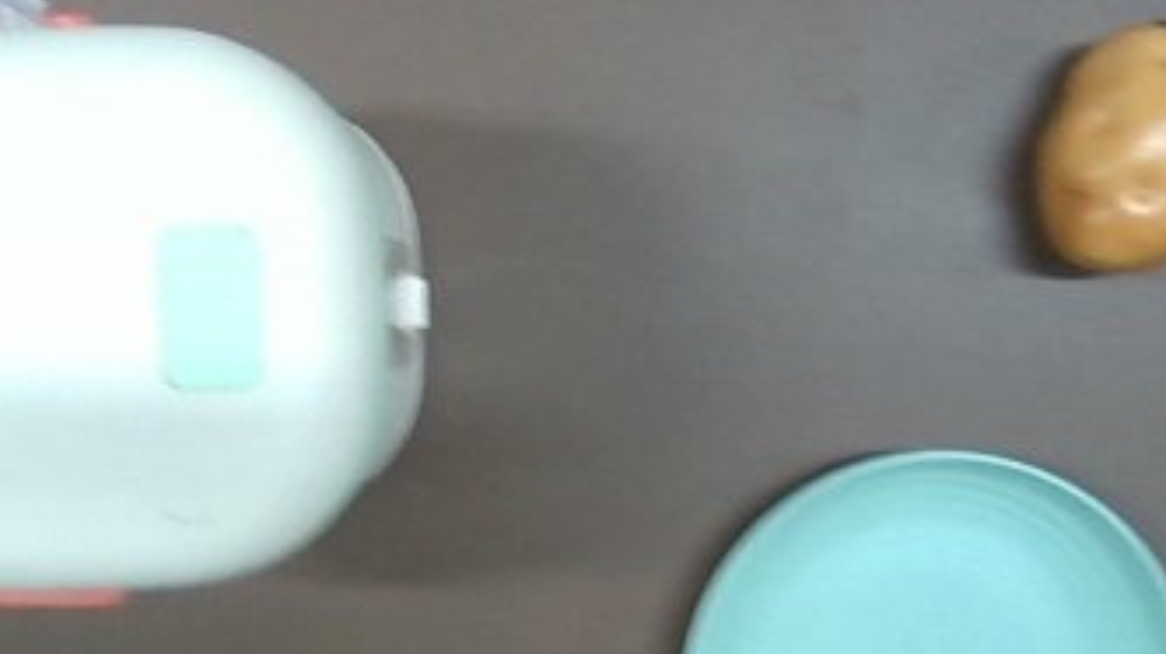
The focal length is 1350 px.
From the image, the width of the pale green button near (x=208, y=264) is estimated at 2.7 cm.
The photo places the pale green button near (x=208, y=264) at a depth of 37.0 cm.
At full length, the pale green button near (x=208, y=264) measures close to 4.5 cm.
